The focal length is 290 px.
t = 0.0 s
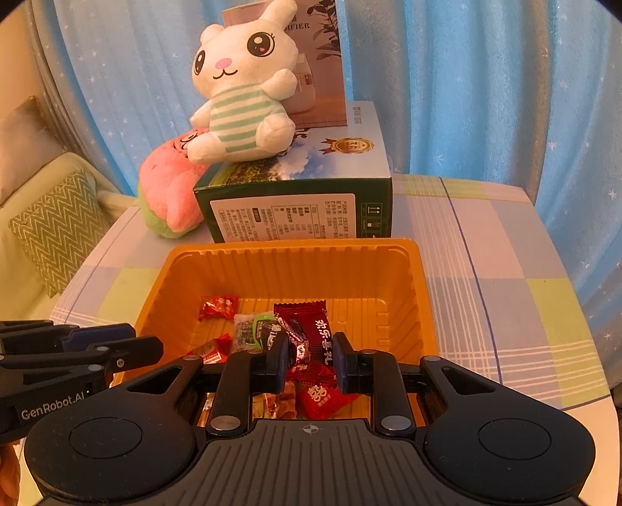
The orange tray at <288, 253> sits 0.298 m from the camera.
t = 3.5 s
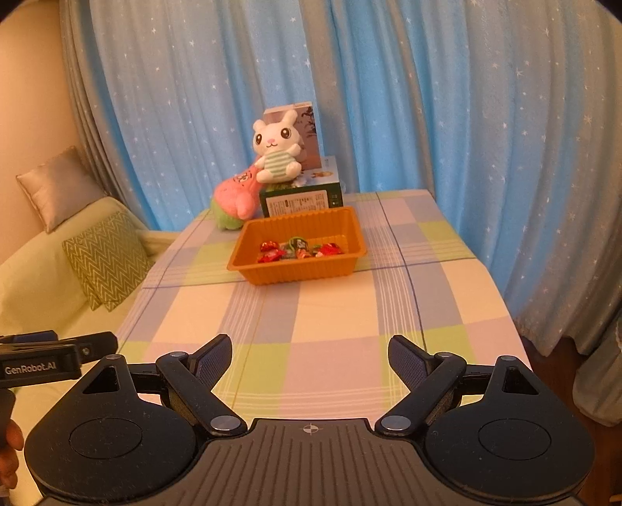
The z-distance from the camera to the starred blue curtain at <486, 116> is 0.691 m.
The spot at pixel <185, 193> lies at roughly 1.343 m from the camera.
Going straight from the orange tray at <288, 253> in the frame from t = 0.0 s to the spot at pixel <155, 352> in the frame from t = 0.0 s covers 0.172 m.
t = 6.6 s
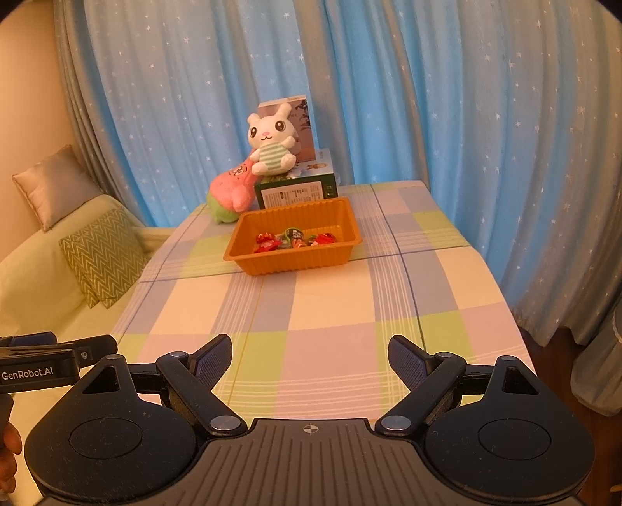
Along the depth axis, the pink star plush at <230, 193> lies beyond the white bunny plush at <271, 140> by 0.106 m.
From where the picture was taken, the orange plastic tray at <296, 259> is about 0.575 m away.
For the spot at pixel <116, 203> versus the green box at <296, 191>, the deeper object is the spot at pixel <116, 203>.
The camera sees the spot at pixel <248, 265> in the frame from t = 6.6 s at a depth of 0.586 m.
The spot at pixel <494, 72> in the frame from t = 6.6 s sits 0.584 m from the camera.
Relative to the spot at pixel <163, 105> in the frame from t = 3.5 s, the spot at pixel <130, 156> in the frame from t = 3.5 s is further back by 0.218 m.
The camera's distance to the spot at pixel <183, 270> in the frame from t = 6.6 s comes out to 0.687 m.
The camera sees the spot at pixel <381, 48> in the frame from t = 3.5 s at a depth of 0.710 m.
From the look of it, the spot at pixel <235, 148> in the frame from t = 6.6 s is 1.059 m from the camera.
